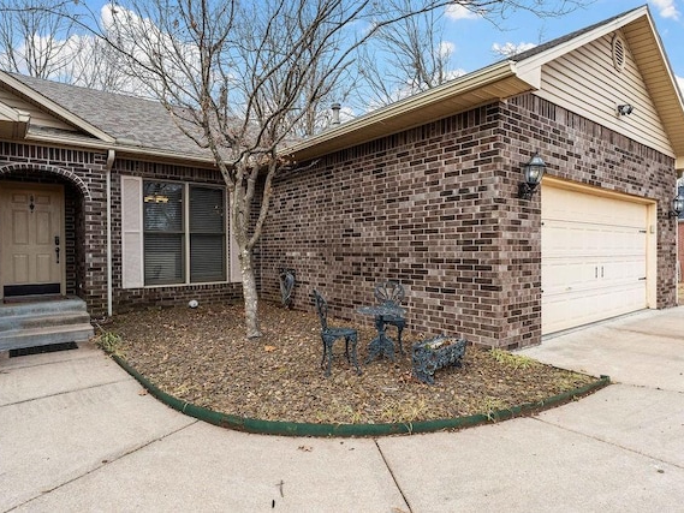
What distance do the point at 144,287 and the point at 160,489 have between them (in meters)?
5.97

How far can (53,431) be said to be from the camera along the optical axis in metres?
3.27

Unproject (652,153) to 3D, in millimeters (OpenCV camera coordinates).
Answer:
(5868, -1958, 8353)

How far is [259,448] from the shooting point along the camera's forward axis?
300 centimetres

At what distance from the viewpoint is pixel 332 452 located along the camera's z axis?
9.64ft

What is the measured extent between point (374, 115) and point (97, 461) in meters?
4.97

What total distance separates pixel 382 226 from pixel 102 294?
4.83m

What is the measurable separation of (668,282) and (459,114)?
22.3 ft

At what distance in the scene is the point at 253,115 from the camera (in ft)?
28.0

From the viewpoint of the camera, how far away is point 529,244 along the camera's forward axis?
18.2ft

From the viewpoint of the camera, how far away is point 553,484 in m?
2.56

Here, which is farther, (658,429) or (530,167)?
(530,167)

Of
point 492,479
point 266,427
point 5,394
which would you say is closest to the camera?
point 492,479

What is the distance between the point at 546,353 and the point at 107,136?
7.26 m

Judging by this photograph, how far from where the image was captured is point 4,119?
5.34 meters

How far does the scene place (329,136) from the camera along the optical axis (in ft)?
22.2

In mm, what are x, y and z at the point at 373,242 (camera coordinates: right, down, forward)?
(483, -225, 6738)

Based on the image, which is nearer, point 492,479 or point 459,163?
point 492,479

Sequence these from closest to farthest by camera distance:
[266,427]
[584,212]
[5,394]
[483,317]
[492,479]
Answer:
[492,479] < [266,427] < [5,394] < [483,317] < [584,212]

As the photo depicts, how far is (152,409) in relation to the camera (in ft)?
12.2

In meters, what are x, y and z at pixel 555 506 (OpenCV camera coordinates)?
(1.15, 1.34, 2.35)

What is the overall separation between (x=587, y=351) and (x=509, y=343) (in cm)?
105

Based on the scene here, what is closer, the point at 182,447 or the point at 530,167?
the point at 182,447
